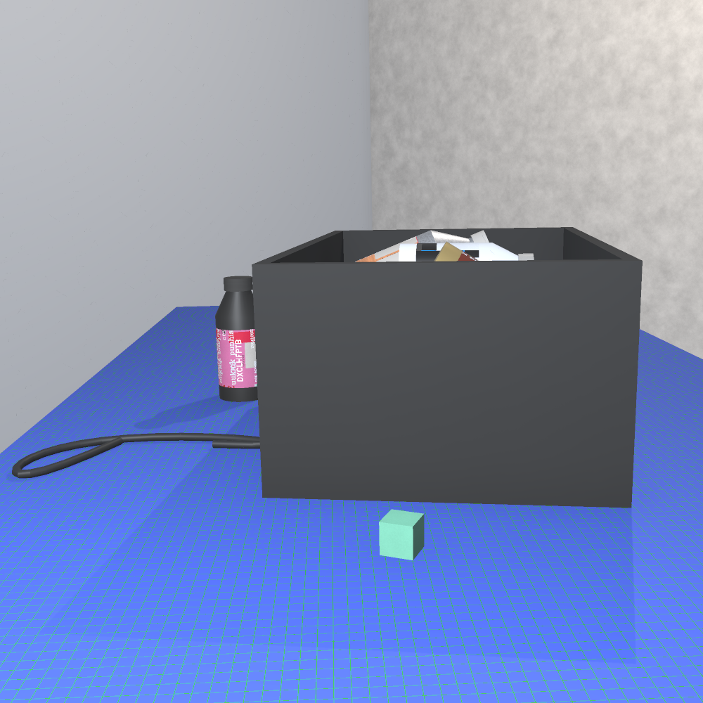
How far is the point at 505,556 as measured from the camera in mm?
518

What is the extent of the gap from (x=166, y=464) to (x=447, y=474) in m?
0.241

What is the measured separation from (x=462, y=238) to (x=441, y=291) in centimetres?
25.4

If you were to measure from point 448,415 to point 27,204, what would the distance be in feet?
8.992

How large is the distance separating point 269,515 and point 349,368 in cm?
11.5

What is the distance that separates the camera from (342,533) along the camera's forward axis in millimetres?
556

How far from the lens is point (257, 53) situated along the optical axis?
3.535m

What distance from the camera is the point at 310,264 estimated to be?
584 millimetres

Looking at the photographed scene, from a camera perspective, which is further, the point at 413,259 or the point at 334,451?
the point at 413,259

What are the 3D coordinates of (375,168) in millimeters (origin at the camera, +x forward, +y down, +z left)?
(4019, -861, -111)

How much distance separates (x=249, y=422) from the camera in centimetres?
81.7

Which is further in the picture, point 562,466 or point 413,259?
point 413,259

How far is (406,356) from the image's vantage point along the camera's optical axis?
1.928 ft

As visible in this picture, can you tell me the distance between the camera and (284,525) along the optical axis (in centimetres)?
57.2

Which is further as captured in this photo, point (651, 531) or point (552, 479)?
point (552, 479)

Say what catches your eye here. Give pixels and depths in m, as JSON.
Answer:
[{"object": "block", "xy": [401, 534], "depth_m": 0.515}]

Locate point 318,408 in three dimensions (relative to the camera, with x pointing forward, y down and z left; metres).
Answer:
(0.604, 0.040, 0.023)

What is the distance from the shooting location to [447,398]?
59.0cm
